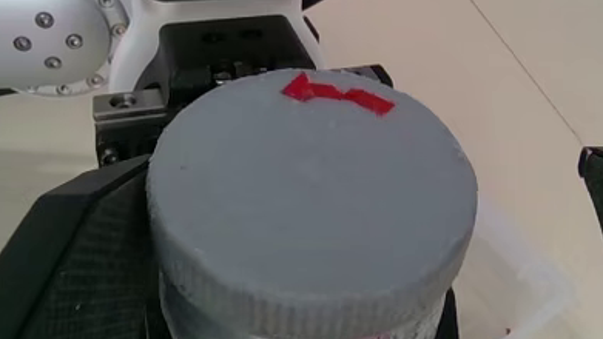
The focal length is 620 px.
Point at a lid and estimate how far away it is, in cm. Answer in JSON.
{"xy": [309, 202], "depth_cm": 8.2}
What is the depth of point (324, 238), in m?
0.078
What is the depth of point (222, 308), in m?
0.076
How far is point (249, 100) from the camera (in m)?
0.098
